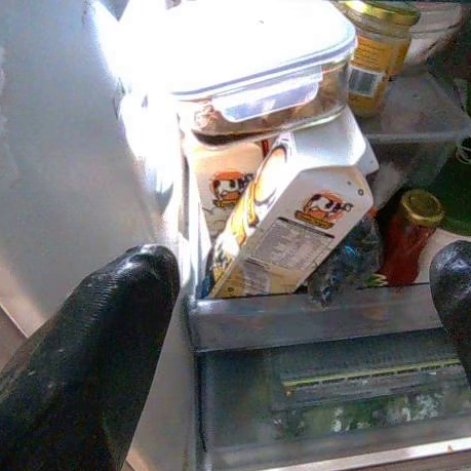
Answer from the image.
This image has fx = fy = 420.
Q: How wide does the hand have to open to take the small gold-lidded jar?
A: 1.5in
Q: At what distance from the camera does the carton appear?
A: 12.6in
Q: Camera distance of the small gold-lidded jar?
A: 14.4in
